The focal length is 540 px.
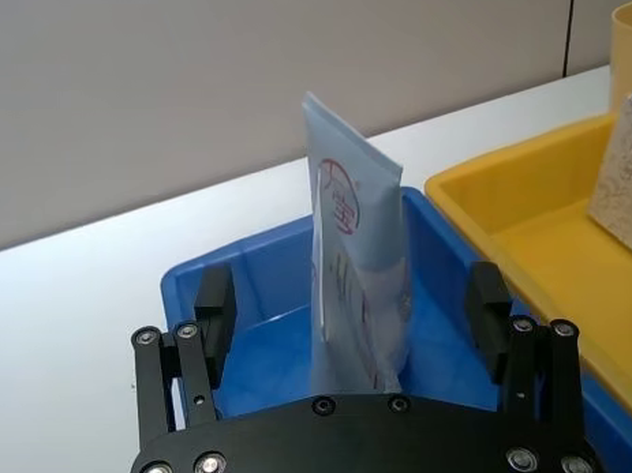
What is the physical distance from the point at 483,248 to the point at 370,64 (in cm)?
27.6

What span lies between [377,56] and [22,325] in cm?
38.6

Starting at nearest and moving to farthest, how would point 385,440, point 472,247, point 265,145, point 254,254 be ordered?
point 385,440, point 472,247, point 254,254, point 265,145

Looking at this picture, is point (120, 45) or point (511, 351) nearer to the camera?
point (511, 351)

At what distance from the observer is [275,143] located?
533 mm

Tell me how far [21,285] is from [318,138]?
32.5cm

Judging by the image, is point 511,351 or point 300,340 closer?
point 511,351

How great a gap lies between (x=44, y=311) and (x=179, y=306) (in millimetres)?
162

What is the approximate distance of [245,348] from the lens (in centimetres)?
36.9

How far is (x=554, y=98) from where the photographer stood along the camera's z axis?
22.31 inches

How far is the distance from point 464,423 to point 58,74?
0.42 m

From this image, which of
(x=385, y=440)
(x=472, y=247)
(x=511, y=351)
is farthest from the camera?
(x=472, y=247)

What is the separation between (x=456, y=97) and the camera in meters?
0.58

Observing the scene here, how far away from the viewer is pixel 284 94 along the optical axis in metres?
0.50

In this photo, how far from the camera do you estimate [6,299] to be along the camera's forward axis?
0.43 metres

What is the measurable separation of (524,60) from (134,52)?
0.41 meters

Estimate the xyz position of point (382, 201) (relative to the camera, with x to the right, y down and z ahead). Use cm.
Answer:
(2.7, -1.5, 21.8)

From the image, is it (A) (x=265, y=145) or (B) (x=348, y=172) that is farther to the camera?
(A) (x=265, y=145)

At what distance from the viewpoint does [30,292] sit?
1.438 ft

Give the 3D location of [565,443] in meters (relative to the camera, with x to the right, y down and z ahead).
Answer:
(0.050, 0.042, 0.107)

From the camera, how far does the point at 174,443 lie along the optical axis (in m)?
0.11

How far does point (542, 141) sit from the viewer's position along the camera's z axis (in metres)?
0.38

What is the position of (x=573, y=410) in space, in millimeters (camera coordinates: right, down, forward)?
(64, 43, 132)
